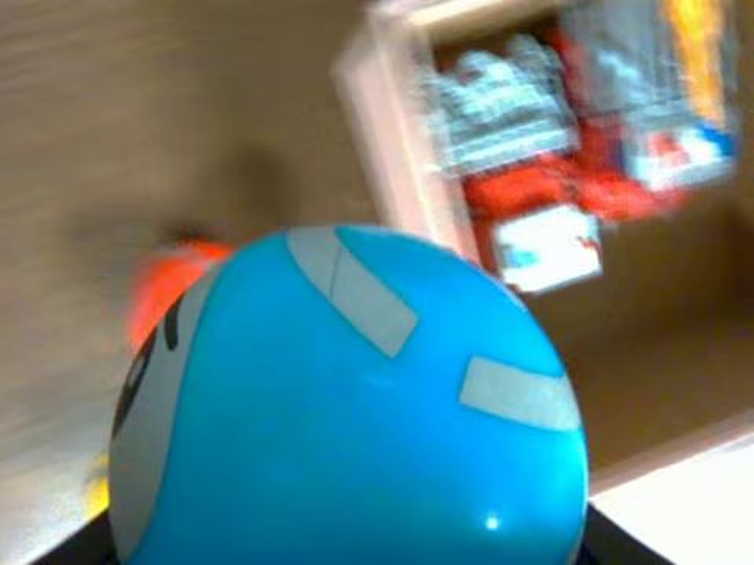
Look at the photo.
In this camera frame, the fingers aim at the blue ball once they move up.
